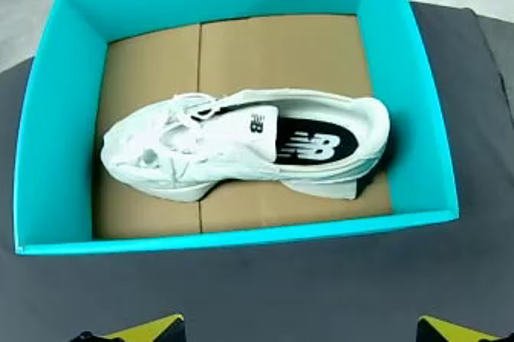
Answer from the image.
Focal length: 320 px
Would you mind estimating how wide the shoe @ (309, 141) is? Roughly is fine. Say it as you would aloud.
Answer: eight centimetres
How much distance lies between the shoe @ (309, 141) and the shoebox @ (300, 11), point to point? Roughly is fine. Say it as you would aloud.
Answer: twenty centimetres
